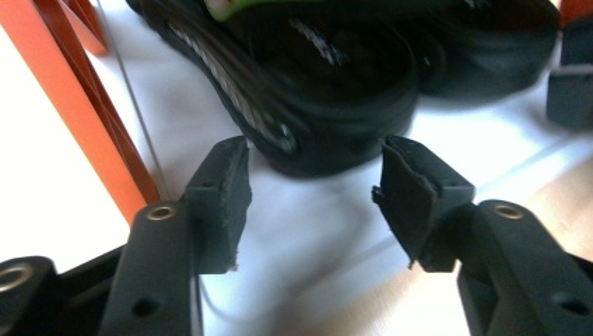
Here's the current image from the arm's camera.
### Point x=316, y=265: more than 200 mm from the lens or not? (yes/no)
No

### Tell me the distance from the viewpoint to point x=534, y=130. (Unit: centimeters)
~14 cm

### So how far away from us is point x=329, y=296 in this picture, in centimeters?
~10 cm

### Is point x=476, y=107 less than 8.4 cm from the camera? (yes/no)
No

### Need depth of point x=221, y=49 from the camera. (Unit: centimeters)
~11 cm

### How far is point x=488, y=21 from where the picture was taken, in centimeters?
~12 cm

